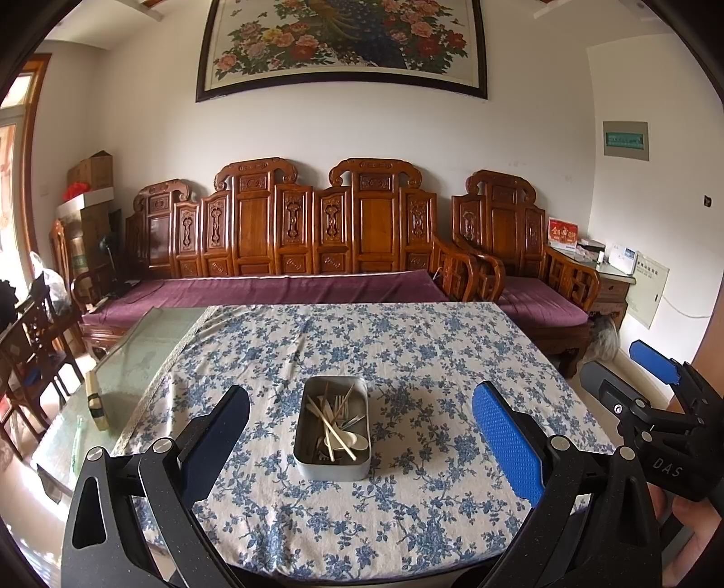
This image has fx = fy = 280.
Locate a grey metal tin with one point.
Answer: column 332, row 457
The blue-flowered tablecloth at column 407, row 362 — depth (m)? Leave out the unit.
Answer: 0.68
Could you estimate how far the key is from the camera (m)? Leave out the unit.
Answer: no key in view
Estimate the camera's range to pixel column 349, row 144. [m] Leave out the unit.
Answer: 1.38
